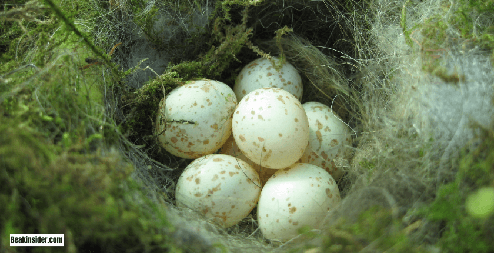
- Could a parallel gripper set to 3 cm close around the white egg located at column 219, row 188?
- yes
